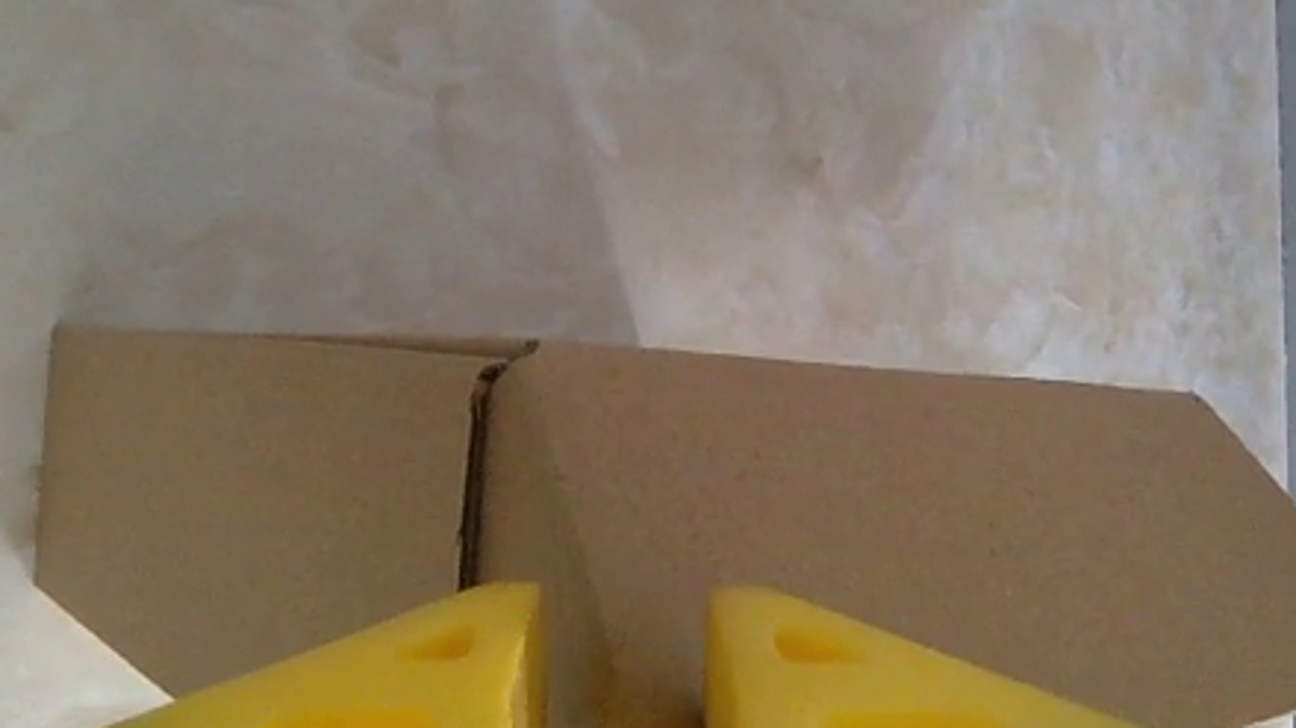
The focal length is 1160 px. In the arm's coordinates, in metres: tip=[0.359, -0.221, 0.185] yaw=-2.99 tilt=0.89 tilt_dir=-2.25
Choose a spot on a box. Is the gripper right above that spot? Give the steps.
Box: pixel (257, 493)
Going straight down, the gripper lands at: (587, 634)
Error right in the picture ≈ 0.004 m
Error up in the picture ≈ 0.004 m
Picture right, in the arm's axes = (cos(yaw), sin(yaw)) = (cos(-2.99), sin(-2.99)) = (-0.989, -0.151)
Picture up, in the arm's axes = (-sin(yaw), cos(yaw)) = (0.151, -0.989)
Move = error right · picture right + error up · picture up = 0.004 · (-0.989, -0.151) + 0.004 · (0.151, -0.989) = (-0.003, -0.005) m
New position = tip + move = (0.359, -0.221) + (-0.003, -0.005) = (0.356, -0.226) m
Distance to move = √((-0.003)² + (-0.005)²) = 0.006 m
Lined up (within 0.02 m)? 0.006 < 0.02, so yes
